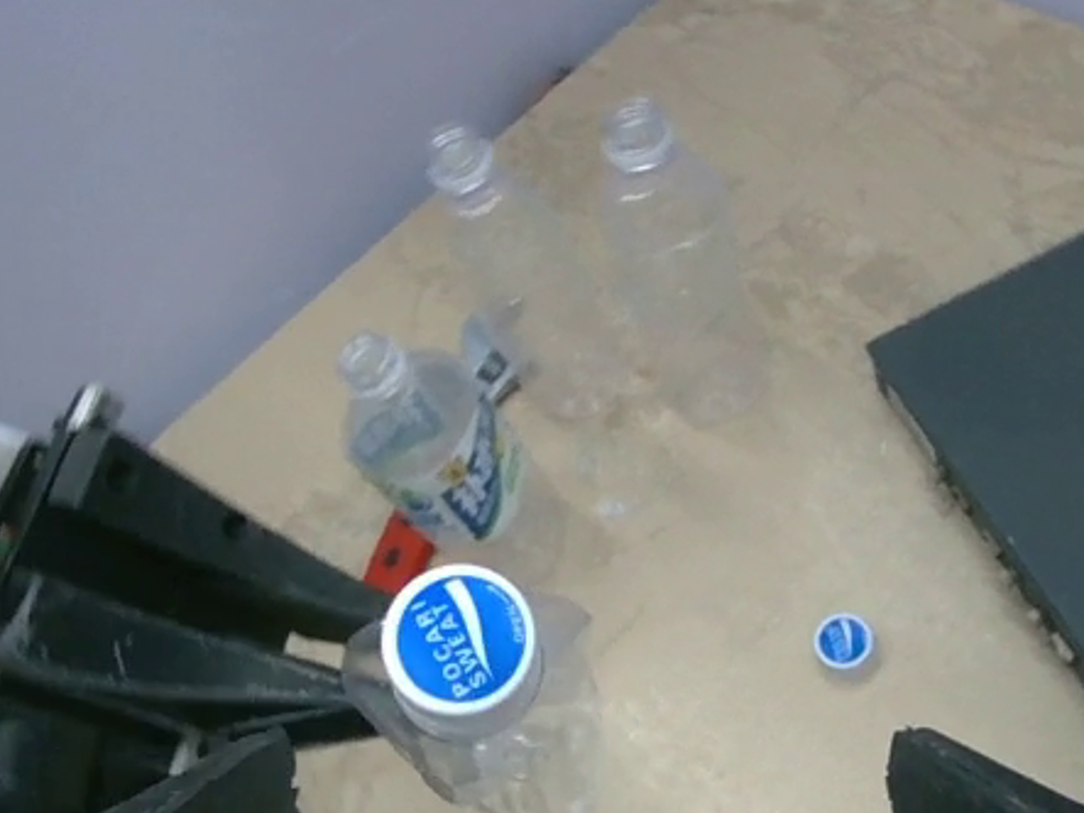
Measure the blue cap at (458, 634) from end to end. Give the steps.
Actual size ≈ 2.9 cm
Edge pixels: (458, 564), (458, 716)
Size in the image = 716 − 564 = 152 px
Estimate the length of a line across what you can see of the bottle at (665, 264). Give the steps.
Actual size ≈ 6.2 cm
Edge pixels: (621, 276), (735, 246)
Size in the image = √((735 − 621)² + (276 − 246)²) = 118 px
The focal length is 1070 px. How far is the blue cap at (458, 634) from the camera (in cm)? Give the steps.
Distance = focal length × actual size ÷ size in the image = 1070 × 2.9 ÷ 152 = 20.4 cm
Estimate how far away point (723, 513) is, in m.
0.613
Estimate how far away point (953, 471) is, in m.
0.537
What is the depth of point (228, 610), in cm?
29.7
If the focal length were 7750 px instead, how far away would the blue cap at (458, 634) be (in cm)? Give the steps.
Distance = focal length × actual size ÷ size in the image = 7750 × 2.9 ÷ 152 = 147.9 cm
